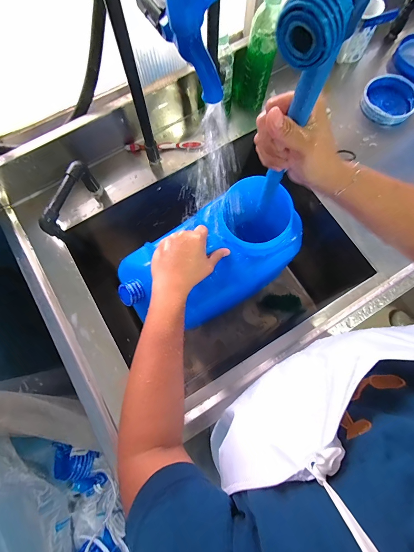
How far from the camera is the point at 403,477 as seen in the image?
16.8cm

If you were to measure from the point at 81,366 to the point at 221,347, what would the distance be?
1.513 feet

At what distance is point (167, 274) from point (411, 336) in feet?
0.949

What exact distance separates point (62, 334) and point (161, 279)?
0.914ft

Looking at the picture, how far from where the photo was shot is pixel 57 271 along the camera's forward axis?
56.7 centimetres

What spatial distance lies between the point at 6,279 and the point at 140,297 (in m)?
0.475

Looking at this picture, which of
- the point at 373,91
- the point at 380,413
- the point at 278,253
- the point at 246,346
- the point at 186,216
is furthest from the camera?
the point at 246,346

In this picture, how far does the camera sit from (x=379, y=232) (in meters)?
0.344

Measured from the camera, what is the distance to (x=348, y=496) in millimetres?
174

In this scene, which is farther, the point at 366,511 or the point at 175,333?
the point at 175,333

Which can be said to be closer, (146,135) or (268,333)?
(146,135)

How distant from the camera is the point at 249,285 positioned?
0.511m

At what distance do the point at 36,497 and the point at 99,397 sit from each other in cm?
19.3

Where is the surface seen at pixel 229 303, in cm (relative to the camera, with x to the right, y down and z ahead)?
(4.5, 5.4, 54.0)

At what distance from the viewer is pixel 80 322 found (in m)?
0.544

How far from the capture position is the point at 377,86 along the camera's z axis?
654 mm

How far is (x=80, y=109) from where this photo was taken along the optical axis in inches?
21.16

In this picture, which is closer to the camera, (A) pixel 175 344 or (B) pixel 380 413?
(B) pixel 380 413

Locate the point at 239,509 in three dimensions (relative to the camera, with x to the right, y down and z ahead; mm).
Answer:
(27, 195, 228)

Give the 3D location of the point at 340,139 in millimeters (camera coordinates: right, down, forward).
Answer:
(322, -330, 659)

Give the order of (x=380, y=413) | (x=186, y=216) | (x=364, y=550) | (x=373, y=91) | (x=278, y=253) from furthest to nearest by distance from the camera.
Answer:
(x=373, y=91)
(x=186, y=216)
(x=278, y=253)
(x=380, y=413)
(x=364, y=550)

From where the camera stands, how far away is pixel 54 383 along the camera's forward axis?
616mm

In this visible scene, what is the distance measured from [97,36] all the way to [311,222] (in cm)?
62.6
